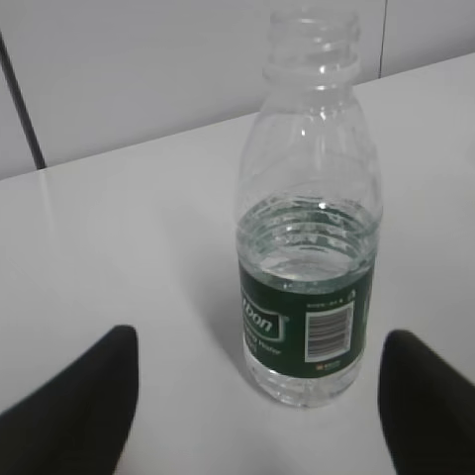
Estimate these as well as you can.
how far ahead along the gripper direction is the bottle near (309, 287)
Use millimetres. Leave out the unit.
65
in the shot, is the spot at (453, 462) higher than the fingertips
no
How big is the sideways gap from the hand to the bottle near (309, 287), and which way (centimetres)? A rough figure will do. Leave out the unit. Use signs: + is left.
-2
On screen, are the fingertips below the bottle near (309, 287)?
yes
